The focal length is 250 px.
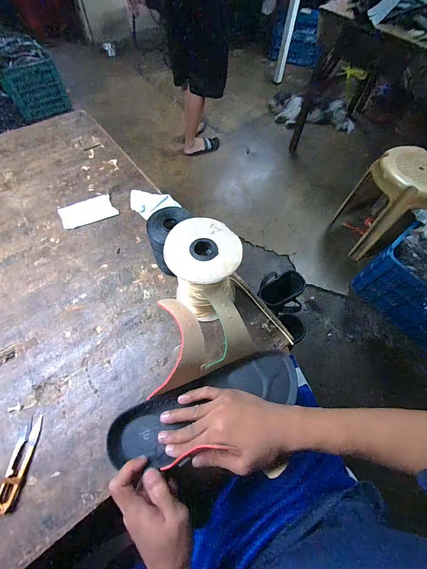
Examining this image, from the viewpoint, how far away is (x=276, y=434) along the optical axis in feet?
0.975

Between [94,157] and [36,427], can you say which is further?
[94,157]

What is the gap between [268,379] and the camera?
379 mm

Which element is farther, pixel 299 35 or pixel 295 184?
pixel 299 35

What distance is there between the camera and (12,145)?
0.628 metres

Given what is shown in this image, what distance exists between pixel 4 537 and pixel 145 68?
2.603 metres

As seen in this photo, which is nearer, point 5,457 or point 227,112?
point 5,457

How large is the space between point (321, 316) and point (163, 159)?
140.4cm

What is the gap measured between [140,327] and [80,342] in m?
0.097

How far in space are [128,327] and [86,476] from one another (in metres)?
0.204

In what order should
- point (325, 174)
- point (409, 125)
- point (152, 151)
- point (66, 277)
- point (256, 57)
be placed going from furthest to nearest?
point (256, 57)
point (152, 151)
point (325, 174)
point (409, 125)
point (66, 277)

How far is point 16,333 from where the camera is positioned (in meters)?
0.412

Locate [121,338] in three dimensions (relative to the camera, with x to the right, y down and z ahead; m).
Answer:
(-0.153, 0.089, 0.414)

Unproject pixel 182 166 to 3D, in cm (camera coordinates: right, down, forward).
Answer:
(-20.2, -76.6, 162.5)

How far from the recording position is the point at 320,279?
1.296 meters

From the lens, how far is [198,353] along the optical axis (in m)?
0.338

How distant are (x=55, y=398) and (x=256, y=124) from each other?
82.96 inches

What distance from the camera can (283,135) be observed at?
1.804 meters

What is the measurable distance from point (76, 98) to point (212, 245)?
2.507 m

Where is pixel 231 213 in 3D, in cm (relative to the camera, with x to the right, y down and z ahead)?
(11.1, -42.6, 150.1)

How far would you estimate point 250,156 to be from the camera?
1737mm

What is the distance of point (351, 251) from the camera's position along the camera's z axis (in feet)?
4.427

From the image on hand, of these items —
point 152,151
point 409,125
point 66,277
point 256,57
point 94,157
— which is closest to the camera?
point 66,277
